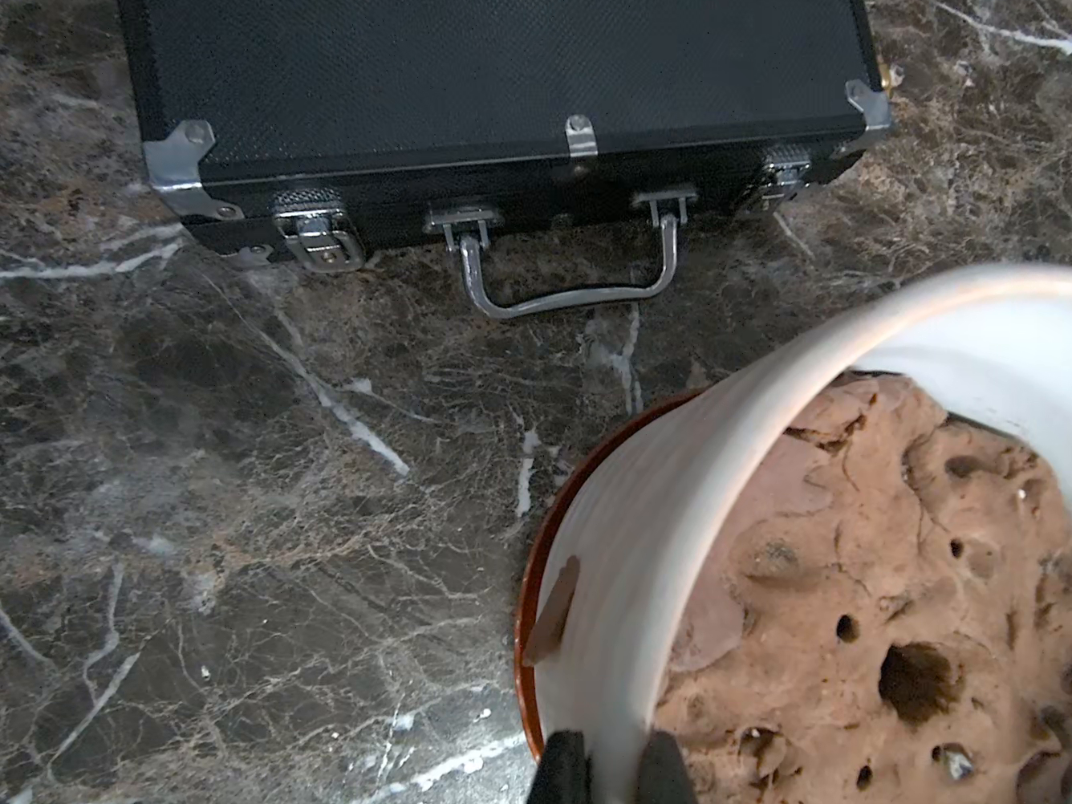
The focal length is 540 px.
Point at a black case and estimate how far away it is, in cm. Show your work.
Location: (393, 115)
Edge pixels: (141, 135), (877, 135)
Apparent size = 877 − 141 = 736 px
Actual size ≈ 29.0 cm
Distance from the camera = focal length × actual size ÷ apparent size = 540 × 29.0 ÷ 736 = 21.3 cm
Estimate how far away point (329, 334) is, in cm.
24.5
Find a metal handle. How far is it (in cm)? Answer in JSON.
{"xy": [623, 292], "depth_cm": 26.7}
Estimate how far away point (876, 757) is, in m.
0.139
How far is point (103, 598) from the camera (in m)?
0.217
